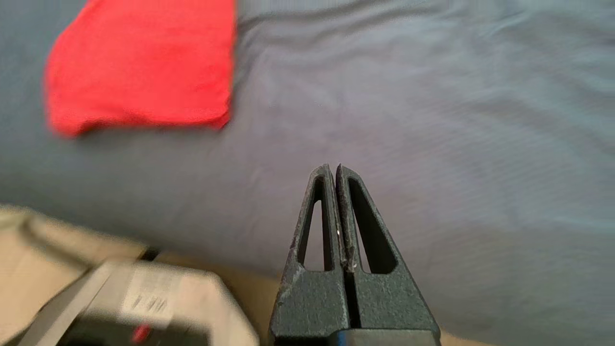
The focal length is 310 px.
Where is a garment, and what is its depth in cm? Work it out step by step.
Position in the image: (144, 62)
Edges: (45, 68), (233, 68)
Size in pixels = 233 - 45 = 188 px
Actual size: about 23.0 cm
Distance from the camera = focal length * actual size / size in pixels = 310 * 23.0 / 188 = 37.9 cm
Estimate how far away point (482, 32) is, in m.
0.416
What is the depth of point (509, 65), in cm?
39.5
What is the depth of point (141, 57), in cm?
36.8
